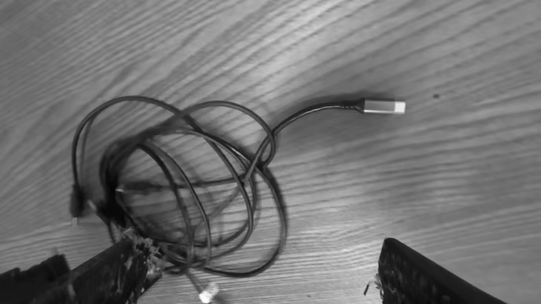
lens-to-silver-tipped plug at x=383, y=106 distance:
19.1 cm
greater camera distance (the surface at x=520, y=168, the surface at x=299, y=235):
the surface at x=299, y=235
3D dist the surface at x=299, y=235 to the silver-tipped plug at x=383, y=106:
12.9 cm
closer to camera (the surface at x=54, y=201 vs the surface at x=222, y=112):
the surface at x=222, y=112
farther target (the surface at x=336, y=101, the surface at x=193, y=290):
the surface at x=193, y=290
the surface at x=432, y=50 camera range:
17.8 cm
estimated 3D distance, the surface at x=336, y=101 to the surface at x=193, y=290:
24.8 cm
